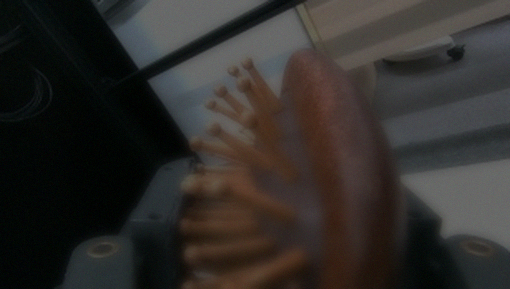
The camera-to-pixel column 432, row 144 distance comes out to 4 ft.
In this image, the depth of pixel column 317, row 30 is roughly 4 ft.
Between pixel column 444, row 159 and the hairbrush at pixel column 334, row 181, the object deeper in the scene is pixel column 444, row 159.
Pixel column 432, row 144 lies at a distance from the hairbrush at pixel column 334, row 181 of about 5 ft.
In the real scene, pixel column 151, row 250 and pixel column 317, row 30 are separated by 4 ft, point to point.
